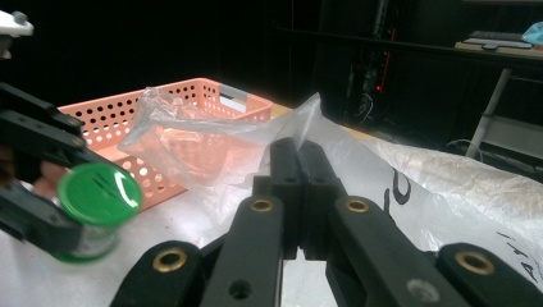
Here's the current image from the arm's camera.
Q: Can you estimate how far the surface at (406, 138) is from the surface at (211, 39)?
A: Around 1.329 m.
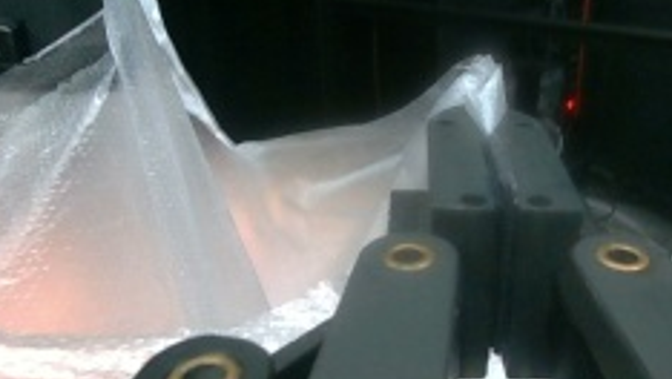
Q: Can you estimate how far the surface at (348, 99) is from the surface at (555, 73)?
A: Around 0.747 m.
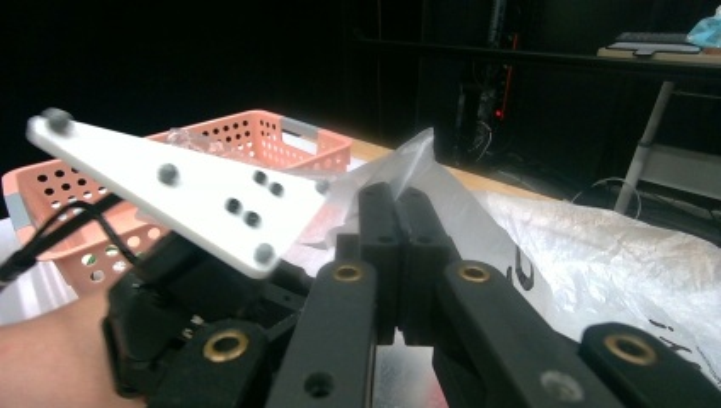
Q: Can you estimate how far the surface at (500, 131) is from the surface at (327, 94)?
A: Around 0.962 m.
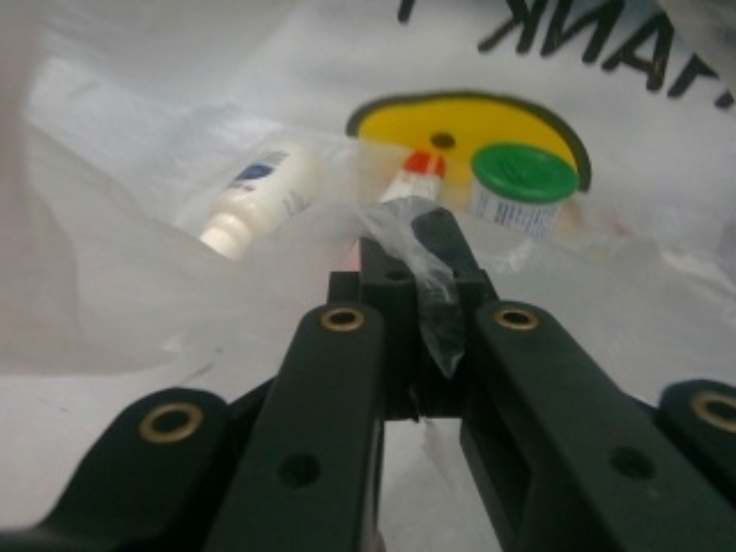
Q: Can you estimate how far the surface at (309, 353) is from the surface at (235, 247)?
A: Around 0.150 m.
